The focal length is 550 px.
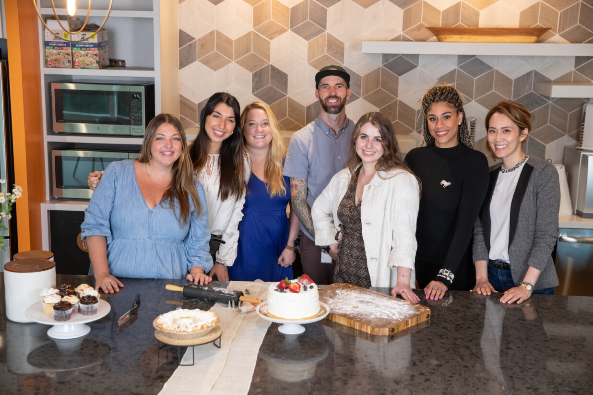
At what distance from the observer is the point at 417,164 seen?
2.39 m

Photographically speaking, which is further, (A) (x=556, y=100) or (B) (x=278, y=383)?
(A) (x=556, y=100)

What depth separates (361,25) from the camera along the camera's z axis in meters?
3.55

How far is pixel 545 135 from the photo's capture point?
3.60 meters

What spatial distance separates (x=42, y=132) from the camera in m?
3.24

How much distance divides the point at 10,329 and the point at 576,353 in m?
1.59

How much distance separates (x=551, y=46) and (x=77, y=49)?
2.74 meters

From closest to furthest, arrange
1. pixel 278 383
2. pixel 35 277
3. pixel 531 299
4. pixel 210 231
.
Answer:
pixel 278 383
pixel 35 277
pixel 531 299
pixel 210 231

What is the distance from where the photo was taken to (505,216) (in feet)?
7.23

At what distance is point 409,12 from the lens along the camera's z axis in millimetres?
3514

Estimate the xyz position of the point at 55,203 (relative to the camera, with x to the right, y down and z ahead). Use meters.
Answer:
(-1.42, 0.03, 3.26)

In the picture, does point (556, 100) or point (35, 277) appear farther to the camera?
point (556, 100)

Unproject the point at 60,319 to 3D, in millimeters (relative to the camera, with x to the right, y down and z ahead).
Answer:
(-646, 333, 1506)

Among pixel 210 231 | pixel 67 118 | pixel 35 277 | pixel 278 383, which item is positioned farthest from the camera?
pixel 67 118

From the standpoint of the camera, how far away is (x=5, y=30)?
2.97 m

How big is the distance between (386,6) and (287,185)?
1.50 m

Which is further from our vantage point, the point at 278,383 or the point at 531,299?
the point at 531,299

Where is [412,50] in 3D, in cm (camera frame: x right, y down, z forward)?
(68, -86, 322)

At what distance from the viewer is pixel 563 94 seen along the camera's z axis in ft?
10.3

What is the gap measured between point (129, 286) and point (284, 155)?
3.94 feet

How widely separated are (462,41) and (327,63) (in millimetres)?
850

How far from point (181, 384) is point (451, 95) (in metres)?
1.63

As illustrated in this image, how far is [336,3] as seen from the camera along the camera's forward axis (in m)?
3.54
